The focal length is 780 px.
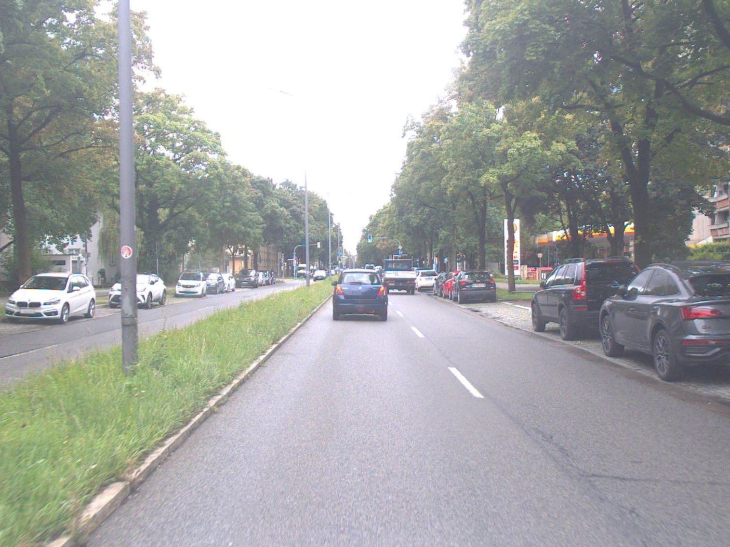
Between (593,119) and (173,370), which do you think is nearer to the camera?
(173,370)

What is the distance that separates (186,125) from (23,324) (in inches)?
1019

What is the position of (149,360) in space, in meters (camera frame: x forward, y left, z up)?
(8.95, 2.47, -0.95)

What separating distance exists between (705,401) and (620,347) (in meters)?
3.85

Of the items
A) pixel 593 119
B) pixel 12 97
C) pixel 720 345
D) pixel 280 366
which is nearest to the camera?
pixel 720 345

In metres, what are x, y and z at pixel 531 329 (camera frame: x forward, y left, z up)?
(20.78, -4.45, -1.44)

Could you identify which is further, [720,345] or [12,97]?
[12,97]

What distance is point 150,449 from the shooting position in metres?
5.95

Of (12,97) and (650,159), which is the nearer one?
(650,159)

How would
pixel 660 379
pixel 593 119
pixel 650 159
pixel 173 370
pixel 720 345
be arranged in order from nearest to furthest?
1. pixel 173 370
2. pixel 720 345
3. pixel 660 379
4. pixel 650 159
5. pixel 593 119

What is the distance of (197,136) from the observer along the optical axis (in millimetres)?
48270

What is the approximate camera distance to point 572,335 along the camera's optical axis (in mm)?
17240

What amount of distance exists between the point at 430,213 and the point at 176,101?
25.0m

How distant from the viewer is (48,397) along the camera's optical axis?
6632 mm

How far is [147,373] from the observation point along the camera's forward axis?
8121 mm

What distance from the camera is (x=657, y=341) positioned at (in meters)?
11.9

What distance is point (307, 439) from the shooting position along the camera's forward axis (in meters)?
7.11

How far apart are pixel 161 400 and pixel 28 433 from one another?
6.64 feet

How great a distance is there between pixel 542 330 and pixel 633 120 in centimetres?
791

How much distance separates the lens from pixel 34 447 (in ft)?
16.5

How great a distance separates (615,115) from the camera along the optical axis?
69.2ft

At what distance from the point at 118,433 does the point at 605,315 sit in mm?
10948

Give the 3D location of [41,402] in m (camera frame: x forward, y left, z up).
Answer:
(6.52, 2.69, -1.03)
